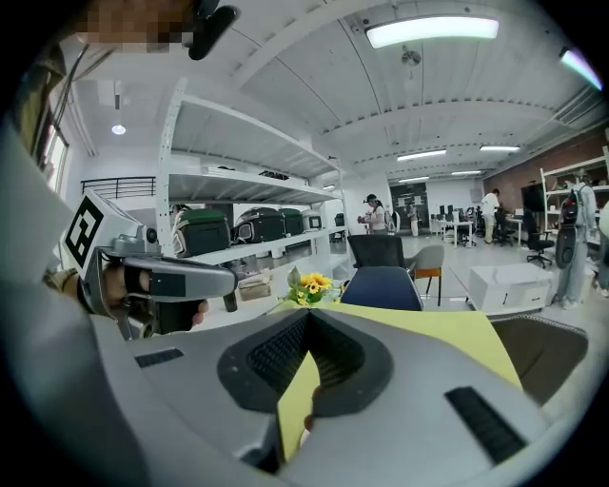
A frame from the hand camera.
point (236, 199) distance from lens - 1.27 metres
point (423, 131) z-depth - 2.17 metres
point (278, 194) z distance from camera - 1.35 metres
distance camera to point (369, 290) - 0.75 metres
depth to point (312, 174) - 2.12 metres
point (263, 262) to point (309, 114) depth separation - 2.00 metres
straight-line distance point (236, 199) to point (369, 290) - 1.34 metres
